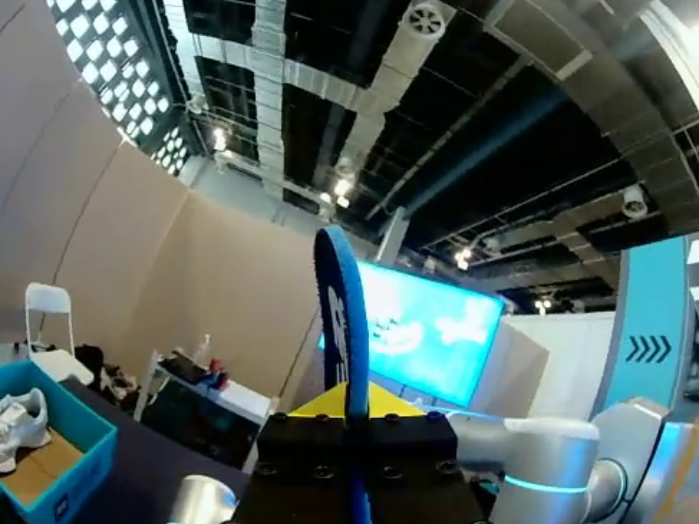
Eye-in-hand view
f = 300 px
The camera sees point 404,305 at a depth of 1.81 metres.
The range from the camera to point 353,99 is 5.40 metres.
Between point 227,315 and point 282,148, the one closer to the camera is point 227,315.
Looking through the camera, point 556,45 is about 3.10 metres away.
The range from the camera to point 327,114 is 6.40 metres.
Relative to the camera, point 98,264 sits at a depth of 1.77 metres.
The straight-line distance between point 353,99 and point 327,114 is 1.17 metres.
